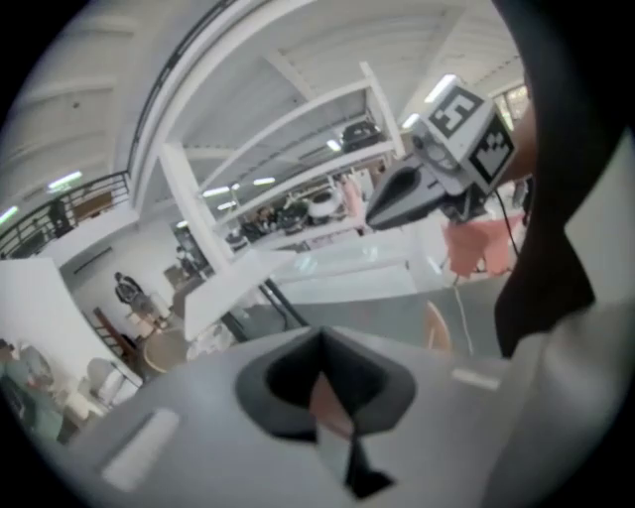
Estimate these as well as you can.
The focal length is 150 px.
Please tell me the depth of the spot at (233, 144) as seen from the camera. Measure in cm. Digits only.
223.9

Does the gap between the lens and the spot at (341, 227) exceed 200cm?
no

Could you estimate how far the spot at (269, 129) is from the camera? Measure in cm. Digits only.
82.8

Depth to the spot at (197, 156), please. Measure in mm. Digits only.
1732

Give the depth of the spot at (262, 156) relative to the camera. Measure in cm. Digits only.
126.9

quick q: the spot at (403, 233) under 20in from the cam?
no

